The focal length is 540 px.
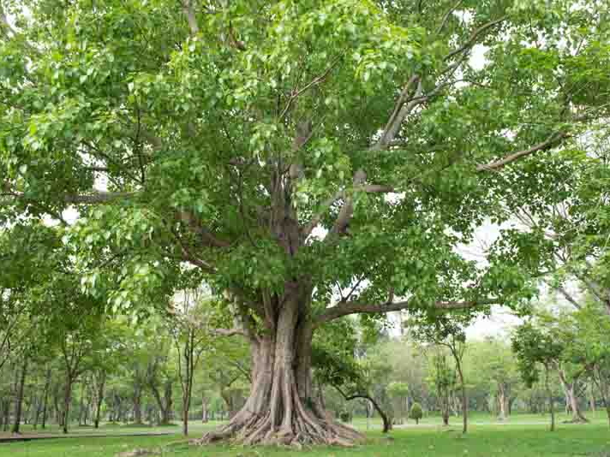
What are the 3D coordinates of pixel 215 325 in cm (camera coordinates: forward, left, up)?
(2111, 348, -378)

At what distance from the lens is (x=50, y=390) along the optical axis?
163 ft

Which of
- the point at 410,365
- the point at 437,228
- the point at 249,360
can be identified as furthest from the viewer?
the point at 410,365

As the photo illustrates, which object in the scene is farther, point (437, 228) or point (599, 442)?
point (599, 442)

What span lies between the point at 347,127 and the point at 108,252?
6.79 meters

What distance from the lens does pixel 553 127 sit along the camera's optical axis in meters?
11.0

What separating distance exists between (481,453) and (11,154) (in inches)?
430

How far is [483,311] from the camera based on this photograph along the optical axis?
1414 cm

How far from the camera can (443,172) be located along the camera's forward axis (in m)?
10.9

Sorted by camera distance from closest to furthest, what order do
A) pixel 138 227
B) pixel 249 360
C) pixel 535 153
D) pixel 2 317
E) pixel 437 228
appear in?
pixel 138 227, pixel 437 228, pixel 535 153, pixel 2 317, pixel 249 360

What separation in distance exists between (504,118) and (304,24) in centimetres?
516

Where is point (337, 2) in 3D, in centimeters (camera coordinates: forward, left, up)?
(776, -47, 325)

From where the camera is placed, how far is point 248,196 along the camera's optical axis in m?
12.0

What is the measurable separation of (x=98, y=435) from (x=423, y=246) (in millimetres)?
22794

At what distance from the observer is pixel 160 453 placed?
38.9 feet

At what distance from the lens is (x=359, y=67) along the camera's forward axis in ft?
25.0

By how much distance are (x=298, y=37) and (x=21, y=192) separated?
246 inches

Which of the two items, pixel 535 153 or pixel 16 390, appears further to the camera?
pixel 16 390

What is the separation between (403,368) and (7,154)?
6357cm

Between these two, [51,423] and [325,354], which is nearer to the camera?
[325,354]

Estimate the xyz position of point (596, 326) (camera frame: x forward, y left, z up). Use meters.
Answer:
(22.27, -12.09, -4.06)

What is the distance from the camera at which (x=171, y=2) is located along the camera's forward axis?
1049 cm

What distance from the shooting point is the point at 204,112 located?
30.8ft
